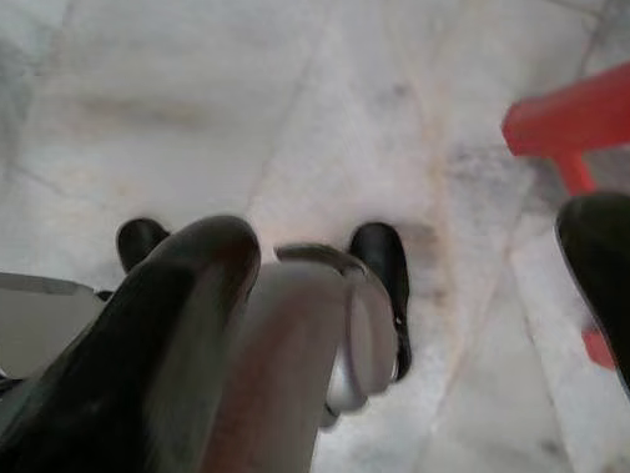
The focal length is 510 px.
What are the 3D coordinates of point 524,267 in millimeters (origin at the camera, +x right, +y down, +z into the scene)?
(250, 37, 589)

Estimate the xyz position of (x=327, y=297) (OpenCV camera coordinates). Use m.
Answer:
(0.007, 0.032, 0.263)

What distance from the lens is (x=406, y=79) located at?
0.562 m

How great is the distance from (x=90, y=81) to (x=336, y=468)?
0.559 meters

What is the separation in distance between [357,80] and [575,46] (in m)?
0.249

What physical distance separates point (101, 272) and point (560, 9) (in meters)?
0.621

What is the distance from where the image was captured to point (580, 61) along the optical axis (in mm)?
541

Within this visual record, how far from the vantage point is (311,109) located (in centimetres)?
57.8

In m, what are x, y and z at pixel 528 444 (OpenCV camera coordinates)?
(0.264, 0.258, 0.618)

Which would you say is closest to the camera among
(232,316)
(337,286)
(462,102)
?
(232,316)

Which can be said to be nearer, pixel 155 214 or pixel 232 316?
pixel 232 316

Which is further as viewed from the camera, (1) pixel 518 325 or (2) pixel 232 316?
(1) pixel 518 325

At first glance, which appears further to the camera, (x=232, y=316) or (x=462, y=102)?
(x=462, y=102)

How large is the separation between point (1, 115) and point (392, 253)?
0.498m

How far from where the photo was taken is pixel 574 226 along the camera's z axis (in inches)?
3.64

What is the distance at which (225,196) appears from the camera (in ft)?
1.973

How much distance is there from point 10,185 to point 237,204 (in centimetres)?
28.4

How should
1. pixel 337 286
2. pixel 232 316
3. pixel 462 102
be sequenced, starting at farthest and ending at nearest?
pixel 462 102 → pixel 337 286 → pixel 232 316

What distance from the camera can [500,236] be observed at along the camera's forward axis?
583 mm

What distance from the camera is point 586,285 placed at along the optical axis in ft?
0.290

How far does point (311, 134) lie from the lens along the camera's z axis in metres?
0.583

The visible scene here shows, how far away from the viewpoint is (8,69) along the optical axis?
0.609 m

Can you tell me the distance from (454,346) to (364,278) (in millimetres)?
288
